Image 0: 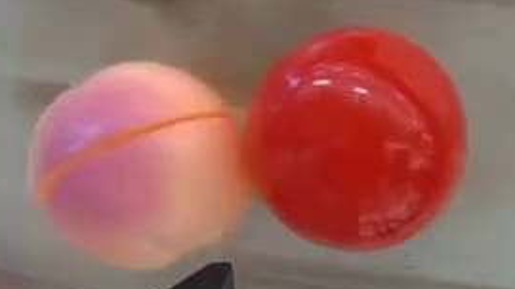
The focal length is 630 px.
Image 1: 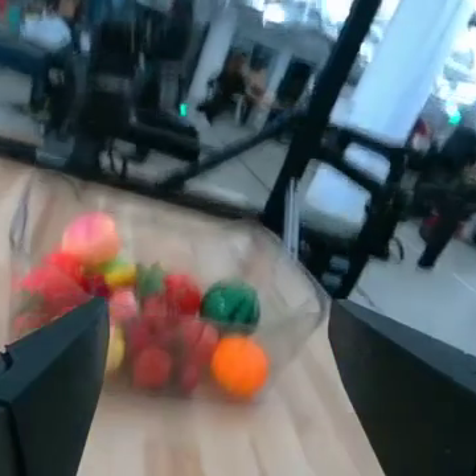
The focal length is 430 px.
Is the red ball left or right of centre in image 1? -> Left
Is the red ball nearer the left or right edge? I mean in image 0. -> Right
